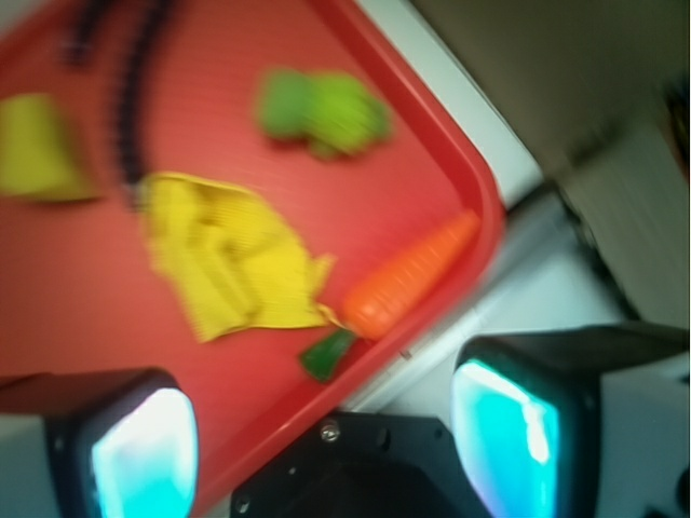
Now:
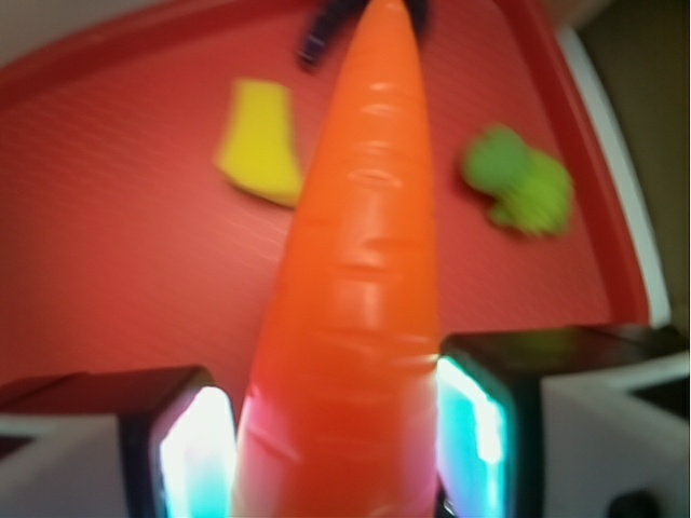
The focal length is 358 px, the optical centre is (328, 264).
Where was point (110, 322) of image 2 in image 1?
out of view
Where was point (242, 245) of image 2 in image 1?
[69, 260]
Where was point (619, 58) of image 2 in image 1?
out of view
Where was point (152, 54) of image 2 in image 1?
out of view
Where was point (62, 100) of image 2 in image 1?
out of view
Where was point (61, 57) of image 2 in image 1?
out of view
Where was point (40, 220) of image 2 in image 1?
out of view
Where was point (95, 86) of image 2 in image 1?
out of view
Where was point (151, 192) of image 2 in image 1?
out of view
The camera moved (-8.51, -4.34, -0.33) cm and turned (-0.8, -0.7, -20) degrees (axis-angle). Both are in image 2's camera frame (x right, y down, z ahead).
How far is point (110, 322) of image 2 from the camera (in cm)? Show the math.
In image 1: out of view, so can't triangulate
Estimated depth ≈ 18.9 cm
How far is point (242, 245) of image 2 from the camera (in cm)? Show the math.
In image 1: (69, 260)
Lens distortion: too large to triangulate
Estimated depth ≈ 19.5 cm
